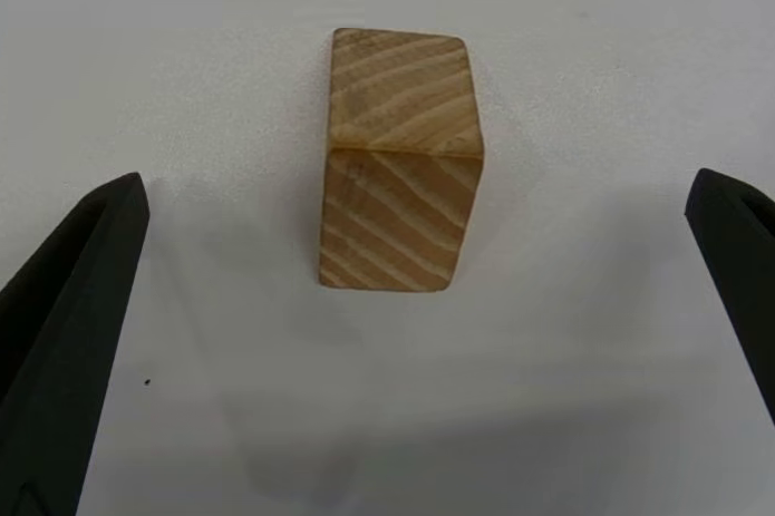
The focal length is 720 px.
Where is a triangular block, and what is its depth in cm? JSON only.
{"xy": [399, 159], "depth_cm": 11.1}
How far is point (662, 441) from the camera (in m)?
0.141
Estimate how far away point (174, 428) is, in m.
0.134
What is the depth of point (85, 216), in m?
0.105
